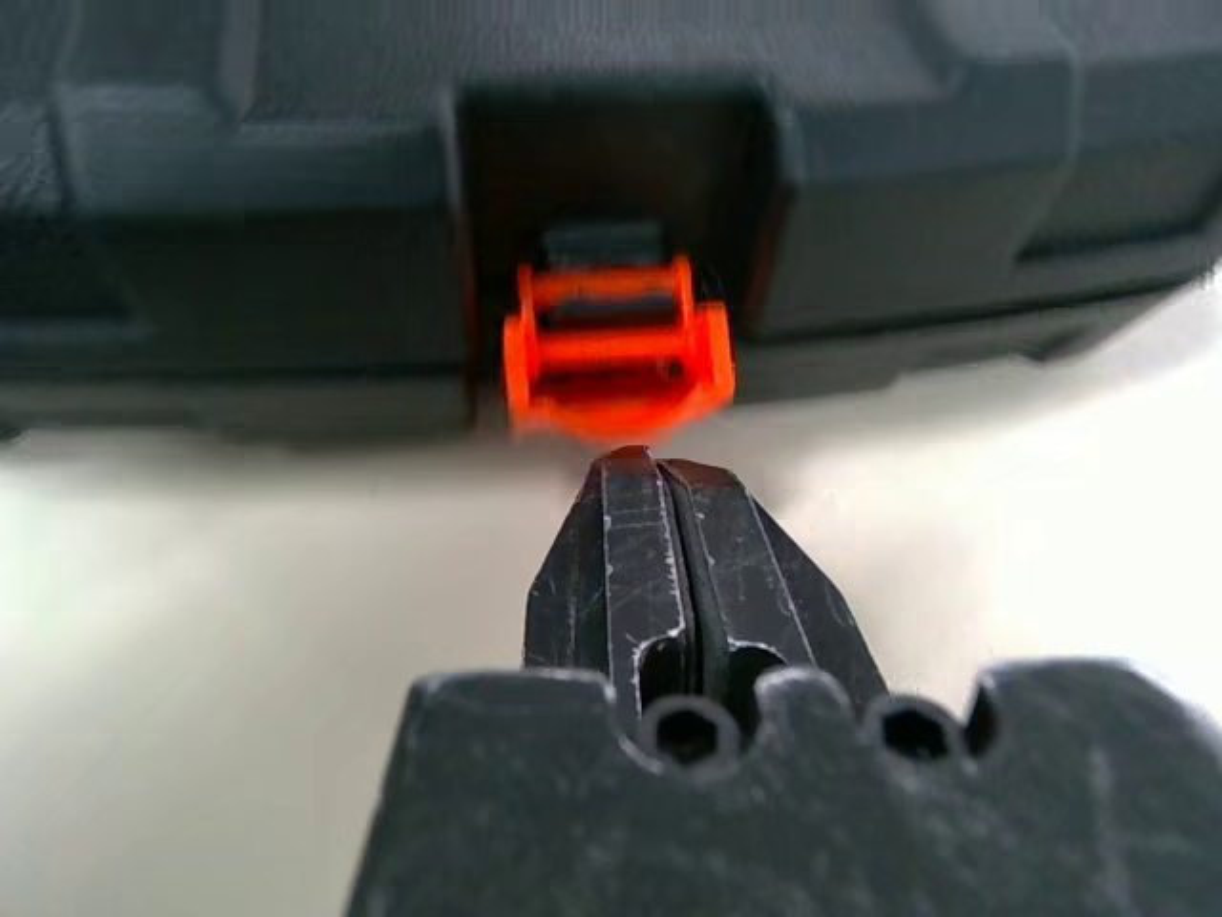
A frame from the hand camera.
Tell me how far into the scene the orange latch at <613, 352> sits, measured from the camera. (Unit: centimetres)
About 9.5 centimetres.
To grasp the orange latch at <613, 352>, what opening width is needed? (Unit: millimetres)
28 millimetres
